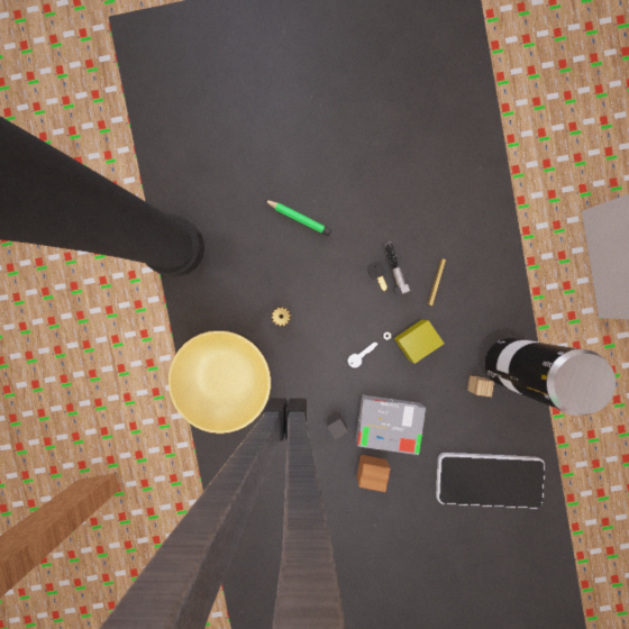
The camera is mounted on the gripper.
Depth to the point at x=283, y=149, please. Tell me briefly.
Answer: About 375 mm.
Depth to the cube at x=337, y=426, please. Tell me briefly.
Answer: About 362 mm.
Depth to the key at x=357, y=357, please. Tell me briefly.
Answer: About 378 mm.
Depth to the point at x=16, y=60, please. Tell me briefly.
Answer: About 1299 mm.
